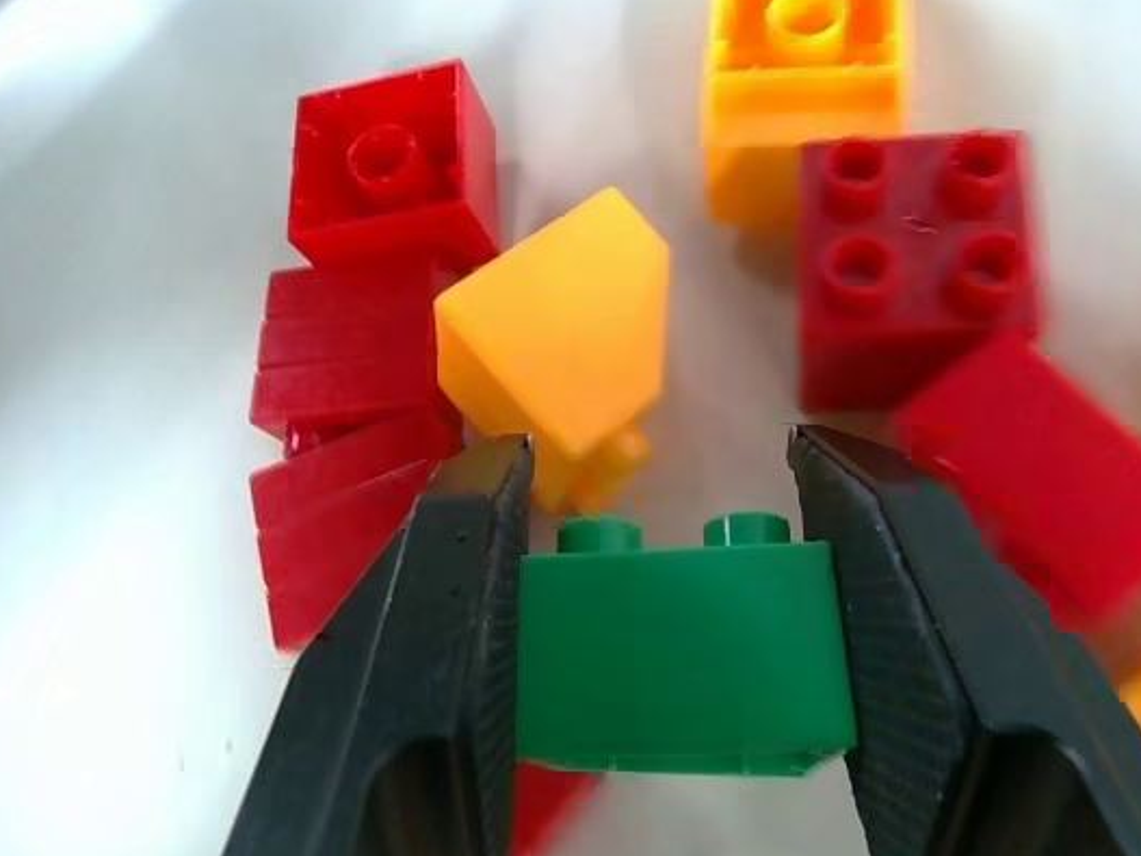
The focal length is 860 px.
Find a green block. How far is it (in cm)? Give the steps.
Location: (665, 659)
Edges: (687, 549), (687, 772)
Size in pixels = 772 - 549 = 223 px
Actual size ~ 2.1 cm
Depth = focal length * actual size / size in pixels = 860 * 2.1 / 223 = 8.1 cm
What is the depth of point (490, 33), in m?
0.167
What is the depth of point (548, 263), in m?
0.114
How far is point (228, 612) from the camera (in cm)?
13.4
